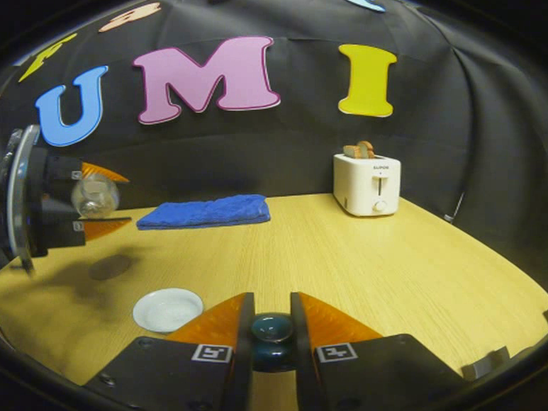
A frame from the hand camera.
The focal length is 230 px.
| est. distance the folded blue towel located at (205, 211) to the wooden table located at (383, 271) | 19.3 inches |
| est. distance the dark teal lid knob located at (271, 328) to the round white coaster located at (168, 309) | 8.4 inches |
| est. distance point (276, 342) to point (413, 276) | 11.6 inches |
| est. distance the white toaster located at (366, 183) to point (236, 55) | 20.6 inches |
